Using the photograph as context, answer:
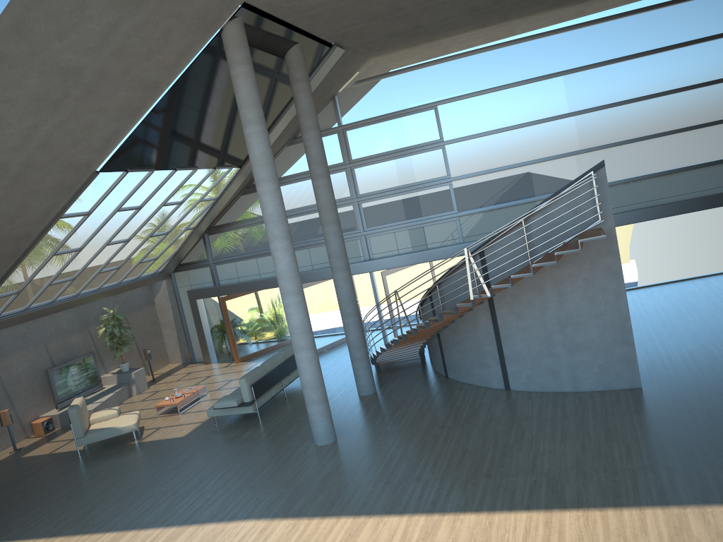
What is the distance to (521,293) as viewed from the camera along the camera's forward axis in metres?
10.5

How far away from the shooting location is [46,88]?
26.5ft

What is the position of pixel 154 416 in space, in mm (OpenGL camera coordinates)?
(-4722, -3322, -14267)

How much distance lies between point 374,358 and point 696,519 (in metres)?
7.21

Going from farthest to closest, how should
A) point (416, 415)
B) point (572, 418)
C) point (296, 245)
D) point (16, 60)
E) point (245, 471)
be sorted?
point (296, 245) → point (416, 415) → point (245, 471) → point (572, 418) → point (16, 60)

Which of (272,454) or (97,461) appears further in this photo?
(97,461)

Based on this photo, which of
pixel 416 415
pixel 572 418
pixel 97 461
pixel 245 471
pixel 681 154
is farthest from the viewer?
pixel 681 154

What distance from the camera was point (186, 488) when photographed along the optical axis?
9797mm

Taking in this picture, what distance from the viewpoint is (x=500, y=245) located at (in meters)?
10.5

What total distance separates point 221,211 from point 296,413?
740 centimetres

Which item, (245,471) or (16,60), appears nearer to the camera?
(16,60)

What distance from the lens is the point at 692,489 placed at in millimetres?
6806

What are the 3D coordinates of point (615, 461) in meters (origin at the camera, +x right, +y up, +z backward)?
(3.14, -2.37, -7.75)

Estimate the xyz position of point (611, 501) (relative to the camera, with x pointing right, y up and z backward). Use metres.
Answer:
(2.75, -2.54, -6.91)

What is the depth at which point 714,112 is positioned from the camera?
14.2 meters

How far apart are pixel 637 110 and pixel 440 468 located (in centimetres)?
1017

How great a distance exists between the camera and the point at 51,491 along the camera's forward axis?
35.8ft

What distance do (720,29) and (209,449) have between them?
1404 cm

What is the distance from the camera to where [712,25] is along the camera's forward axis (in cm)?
1398

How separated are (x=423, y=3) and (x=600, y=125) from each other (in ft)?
18.3

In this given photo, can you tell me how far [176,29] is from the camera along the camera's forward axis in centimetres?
891

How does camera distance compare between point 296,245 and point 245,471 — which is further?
point 296,245

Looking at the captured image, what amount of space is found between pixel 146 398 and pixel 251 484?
307 inches
